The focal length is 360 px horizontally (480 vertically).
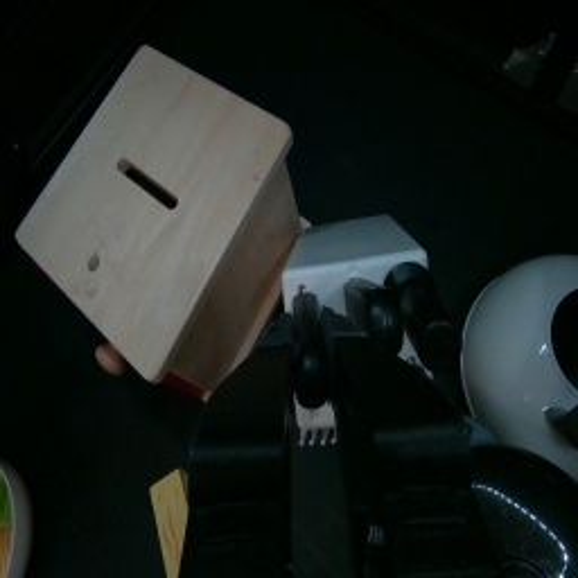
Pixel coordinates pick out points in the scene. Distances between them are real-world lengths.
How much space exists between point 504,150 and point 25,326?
0.54m

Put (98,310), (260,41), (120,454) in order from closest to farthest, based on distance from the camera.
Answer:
(98,310) → (120,454) → (260,41)

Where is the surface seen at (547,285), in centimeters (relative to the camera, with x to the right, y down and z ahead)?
(18.4, -0.2, 25.0)

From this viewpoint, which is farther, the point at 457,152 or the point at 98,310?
the point at 457,152

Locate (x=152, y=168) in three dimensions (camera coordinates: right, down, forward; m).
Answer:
(-0.102, -0.069, 0.265)

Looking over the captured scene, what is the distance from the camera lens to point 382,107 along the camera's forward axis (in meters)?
0.39

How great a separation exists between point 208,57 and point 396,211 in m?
0.31

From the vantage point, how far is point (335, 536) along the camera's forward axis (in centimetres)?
28.8

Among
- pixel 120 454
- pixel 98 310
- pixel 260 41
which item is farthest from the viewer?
pixel 260 41

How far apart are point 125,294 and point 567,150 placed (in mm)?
399

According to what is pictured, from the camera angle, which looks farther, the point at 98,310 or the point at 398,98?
the point at 398,98

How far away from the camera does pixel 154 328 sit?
224 millimetres

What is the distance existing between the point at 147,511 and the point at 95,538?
0.05 metres

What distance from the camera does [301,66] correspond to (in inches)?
17.25

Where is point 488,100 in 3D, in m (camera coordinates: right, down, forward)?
(0.210, -0.149, 0.368)

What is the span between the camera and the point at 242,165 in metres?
0.25

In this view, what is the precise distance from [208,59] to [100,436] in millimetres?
376

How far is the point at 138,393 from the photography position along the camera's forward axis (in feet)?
1.15

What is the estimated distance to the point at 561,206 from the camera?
1.044 ft

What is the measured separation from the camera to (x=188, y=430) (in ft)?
1.09

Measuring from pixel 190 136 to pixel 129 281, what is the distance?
0.09m

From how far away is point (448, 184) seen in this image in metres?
0.35
